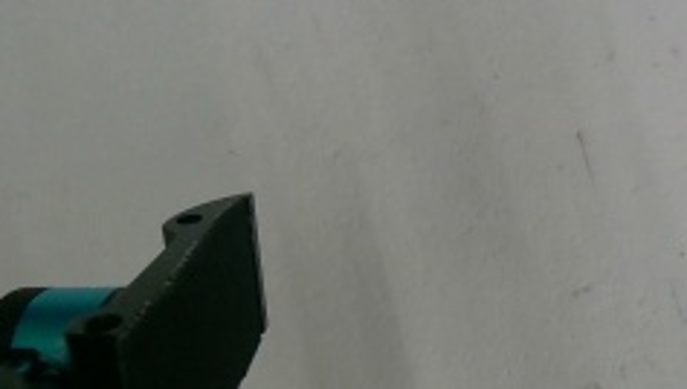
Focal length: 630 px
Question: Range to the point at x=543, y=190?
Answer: Depth: 18.2 cm.

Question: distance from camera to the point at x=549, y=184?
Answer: 18.3 cm from the camera.

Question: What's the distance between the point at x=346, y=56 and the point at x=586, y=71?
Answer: My estimate is 7.4 cm.

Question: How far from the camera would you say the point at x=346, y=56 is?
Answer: I'd estimate 18.4 cm.

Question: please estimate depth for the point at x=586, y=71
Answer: About 18.6 cm.

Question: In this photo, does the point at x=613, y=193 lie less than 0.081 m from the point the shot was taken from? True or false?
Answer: false

